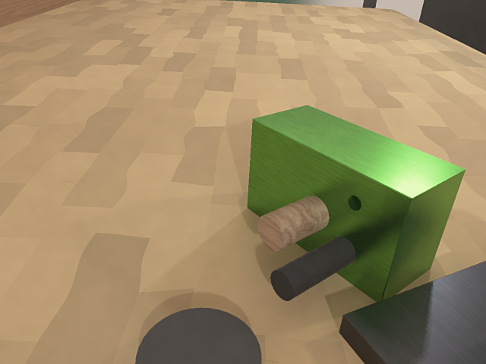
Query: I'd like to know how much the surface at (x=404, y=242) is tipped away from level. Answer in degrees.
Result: 90°
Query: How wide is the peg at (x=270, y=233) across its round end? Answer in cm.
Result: 2.1 centimetres
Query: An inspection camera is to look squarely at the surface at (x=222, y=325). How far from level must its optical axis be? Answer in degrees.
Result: 90°
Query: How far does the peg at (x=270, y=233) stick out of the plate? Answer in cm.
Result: 3.6 centimetres
